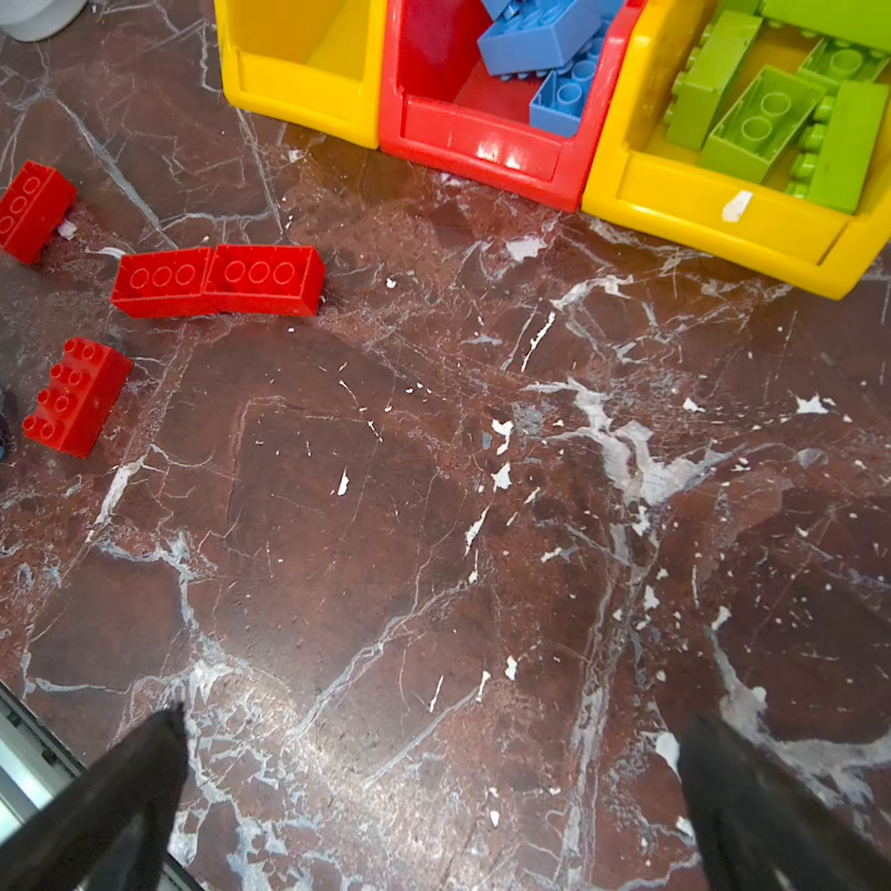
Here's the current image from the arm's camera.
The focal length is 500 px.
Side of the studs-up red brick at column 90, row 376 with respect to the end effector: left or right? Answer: left
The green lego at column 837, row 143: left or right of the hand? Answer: right
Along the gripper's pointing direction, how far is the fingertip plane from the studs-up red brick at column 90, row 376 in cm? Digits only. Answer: 22.6
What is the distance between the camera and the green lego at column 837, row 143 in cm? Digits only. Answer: 22.3
